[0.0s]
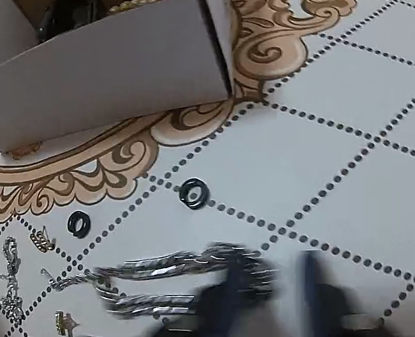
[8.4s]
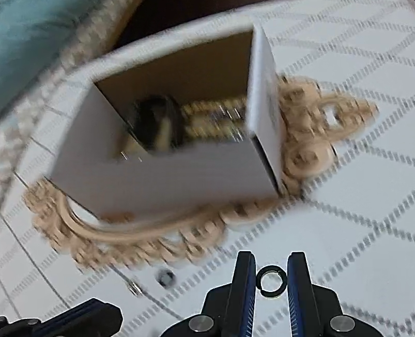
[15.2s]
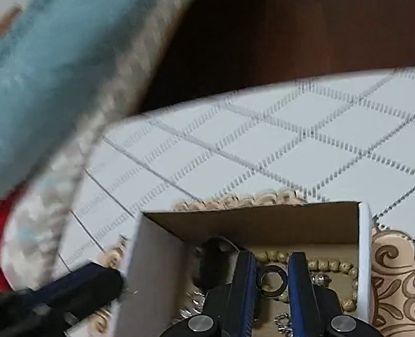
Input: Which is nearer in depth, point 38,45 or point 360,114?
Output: Pretty sure it's point 360,114.
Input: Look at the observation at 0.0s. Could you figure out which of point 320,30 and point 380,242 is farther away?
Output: Point 320,30 lies farther out.
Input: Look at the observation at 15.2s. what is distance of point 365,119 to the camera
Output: Looks like 27.6 cm.
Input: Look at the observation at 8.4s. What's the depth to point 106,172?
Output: Estimated at 21.6 cm.
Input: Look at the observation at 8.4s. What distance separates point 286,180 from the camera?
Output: It's 22.6 cm away.
